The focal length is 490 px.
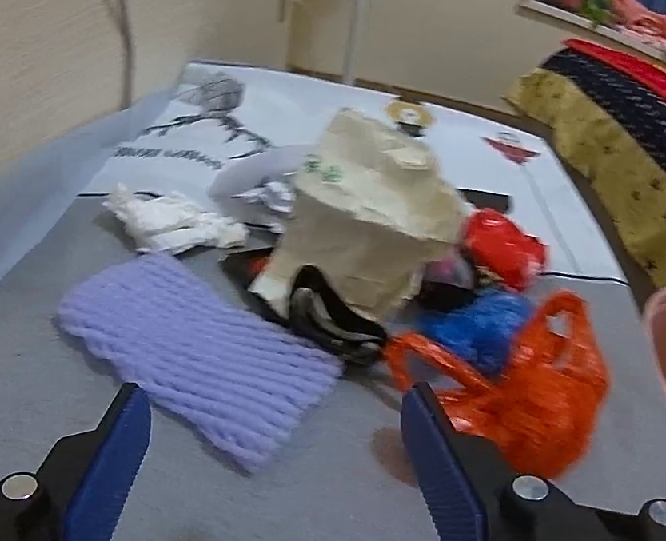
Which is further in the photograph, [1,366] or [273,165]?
[273,165]

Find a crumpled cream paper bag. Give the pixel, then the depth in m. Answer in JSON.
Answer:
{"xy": [366, 224], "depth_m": 0.267}

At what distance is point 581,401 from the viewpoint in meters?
0.207

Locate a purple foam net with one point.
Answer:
[190, 352]

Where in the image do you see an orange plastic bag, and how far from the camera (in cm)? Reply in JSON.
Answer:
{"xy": [518, 392], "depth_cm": 21.8}

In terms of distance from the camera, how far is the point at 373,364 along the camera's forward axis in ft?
0.896

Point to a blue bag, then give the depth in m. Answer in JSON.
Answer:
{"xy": [486, 324], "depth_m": 0.267}

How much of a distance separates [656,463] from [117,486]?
290 mm

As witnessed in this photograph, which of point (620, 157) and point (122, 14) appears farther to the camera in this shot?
point (620, 157)

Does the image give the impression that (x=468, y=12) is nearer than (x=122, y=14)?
No

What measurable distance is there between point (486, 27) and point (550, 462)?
160.3cm

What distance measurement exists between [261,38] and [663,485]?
3.665ft

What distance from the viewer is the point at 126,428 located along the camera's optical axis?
0.309 ft

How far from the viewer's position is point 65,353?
0.235 m

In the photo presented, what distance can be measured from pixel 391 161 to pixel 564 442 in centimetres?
17.1

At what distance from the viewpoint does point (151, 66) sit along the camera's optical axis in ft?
1.526

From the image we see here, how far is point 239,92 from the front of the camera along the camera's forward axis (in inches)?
22.12

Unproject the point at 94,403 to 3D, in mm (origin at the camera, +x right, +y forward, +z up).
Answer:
(-116, 216, -67)

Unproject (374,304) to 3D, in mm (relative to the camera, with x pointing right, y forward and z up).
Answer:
(24, 287, -20)

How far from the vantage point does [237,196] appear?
1.164 ft

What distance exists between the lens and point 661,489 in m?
0.219
